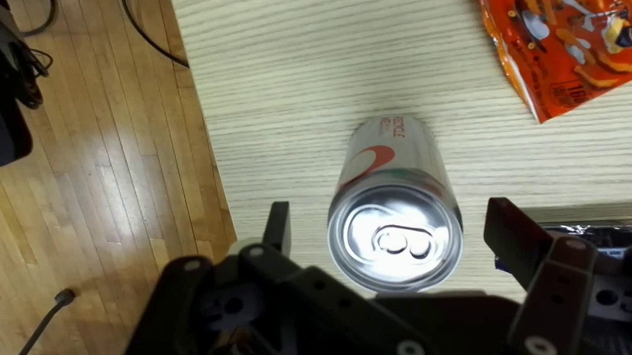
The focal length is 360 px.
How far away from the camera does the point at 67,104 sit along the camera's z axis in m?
1.139

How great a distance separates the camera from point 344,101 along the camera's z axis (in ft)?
0.765

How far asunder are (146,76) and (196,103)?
0.161m

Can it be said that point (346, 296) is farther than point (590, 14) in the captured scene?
No

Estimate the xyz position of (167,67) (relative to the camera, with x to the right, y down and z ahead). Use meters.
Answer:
(-0.417, -0.309, 1.022)

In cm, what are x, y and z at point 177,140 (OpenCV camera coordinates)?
(-42.3, -11.5, 111.6)

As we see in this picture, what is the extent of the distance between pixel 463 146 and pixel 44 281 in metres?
1.846

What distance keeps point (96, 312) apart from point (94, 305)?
38 mm

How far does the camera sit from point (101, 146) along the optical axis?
3.874ft

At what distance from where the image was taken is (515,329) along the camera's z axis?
0.238 feet

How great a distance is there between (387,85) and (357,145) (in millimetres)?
55

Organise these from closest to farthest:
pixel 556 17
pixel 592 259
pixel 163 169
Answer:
1. pixel 592 259
2. pixel 556 17
3. pixel 163 169

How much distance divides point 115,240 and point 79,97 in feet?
1.733

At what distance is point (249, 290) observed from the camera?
105mm

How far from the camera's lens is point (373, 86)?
0.226 meters

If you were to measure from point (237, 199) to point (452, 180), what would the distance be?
15.6cm

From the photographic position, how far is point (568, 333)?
0.072m

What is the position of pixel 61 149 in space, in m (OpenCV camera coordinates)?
(-0.847, -0.095, 1.220)

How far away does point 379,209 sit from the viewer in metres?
0.144

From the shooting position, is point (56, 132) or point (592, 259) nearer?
point (592, 259)

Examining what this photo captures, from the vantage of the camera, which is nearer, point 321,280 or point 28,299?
point 321,280

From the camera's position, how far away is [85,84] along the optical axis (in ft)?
3.594

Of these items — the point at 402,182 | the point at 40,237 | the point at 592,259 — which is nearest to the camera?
the point at 592,259
